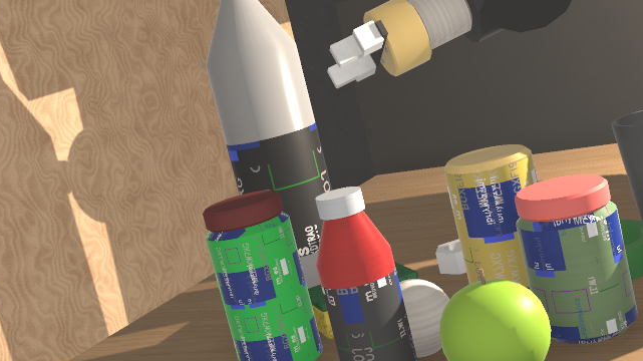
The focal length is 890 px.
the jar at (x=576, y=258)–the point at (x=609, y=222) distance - 32mm
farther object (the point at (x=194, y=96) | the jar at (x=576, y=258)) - the point at (x=194, y=96)
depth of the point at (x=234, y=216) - 638mm
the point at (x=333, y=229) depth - 566mm
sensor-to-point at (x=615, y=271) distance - 581mm
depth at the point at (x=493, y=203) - 637mm
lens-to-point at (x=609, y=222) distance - 577mm
